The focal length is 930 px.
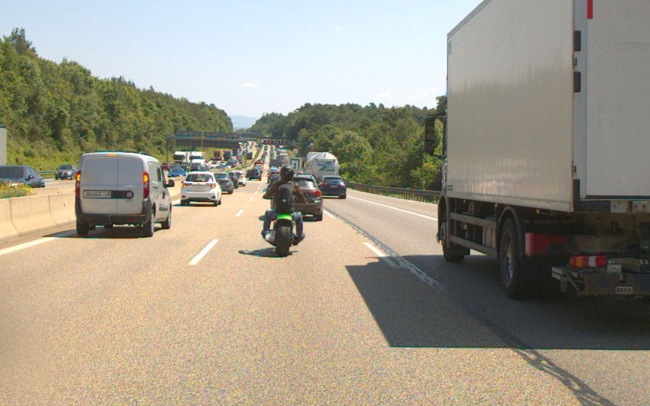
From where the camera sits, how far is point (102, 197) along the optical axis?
2058 cm

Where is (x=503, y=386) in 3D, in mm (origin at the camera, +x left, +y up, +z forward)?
(-1304, -1277, 6863)

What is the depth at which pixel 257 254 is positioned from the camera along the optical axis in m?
17.9

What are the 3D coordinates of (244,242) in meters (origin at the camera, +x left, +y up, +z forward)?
(1.81, -0.85, 20.80)

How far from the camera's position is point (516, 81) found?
11.4 m

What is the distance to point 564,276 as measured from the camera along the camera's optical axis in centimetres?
1086

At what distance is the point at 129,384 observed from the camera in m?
6.75

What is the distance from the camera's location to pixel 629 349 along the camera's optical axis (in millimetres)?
8532

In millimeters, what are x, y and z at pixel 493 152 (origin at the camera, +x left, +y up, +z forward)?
(-2332, 667, 12866)

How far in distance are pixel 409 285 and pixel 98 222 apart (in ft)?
31.2

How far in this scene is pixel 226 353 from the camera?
7.98m

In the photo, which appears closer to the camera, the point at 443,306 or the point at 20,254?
the point at 443,306

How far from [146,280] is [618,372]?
7.59 meters

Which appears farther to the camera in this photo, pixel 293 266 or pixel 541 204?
pixel 293 266

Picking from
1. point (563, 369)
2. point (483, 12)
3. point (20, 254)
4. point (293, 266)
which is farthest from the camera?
point (20, 254)

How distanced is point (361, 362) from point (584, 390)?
1.79 meters

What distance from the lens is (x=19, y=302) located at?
10.8 metres

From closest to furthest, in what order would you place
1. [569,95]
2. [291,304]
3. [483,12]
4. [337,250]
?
[569,95], [291,304], [483,12], [337,250]

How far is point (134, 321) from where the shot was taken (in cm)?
956

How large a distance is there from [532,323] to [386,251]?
373 inches

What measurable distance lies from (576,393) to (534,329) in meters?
2.94

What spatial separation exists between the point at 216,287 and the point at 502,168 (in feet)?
13.5

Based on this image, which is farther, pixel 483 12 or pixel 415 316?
pixel 483 12
